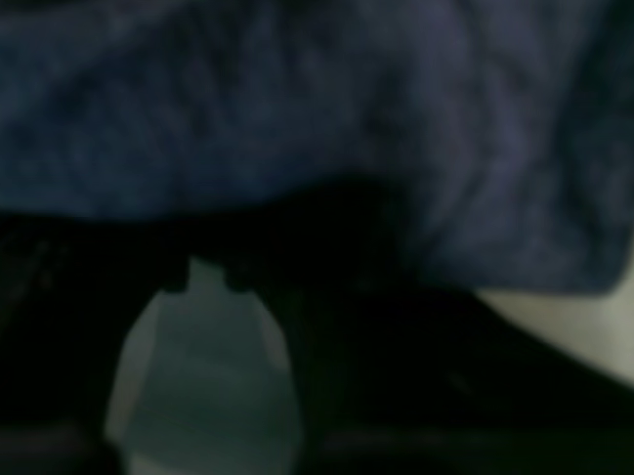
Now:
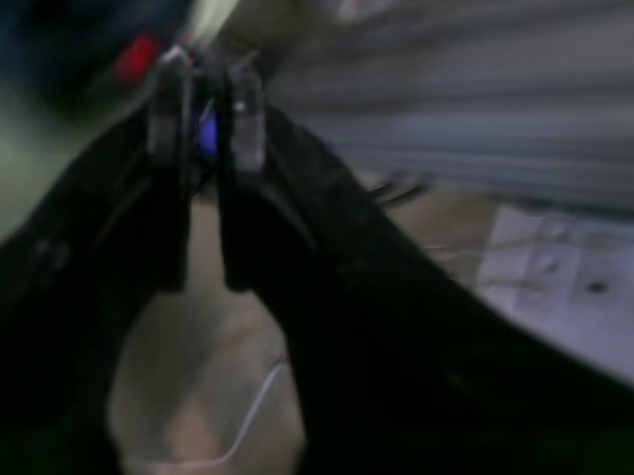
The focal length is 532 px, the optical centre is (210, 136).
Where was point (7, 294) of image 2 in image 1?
on the gripper
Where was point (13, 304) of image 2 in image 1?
on the gripper
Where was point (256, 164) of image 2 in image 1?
moved
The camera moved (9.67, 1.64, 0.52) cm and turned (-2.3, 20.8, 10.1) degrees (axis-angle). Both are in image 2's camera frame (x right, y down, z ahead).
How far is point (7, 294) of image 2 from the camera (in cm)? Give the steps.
Same point in image 1: it moves with the camera, so can't triangulate
Estimated depth ~ 6.2 cm
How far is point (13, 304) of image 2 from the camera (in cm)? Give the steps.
Same point in image 1: it moves with the camera, so can't triangulate
Estimated depth ~ 6.1 cm
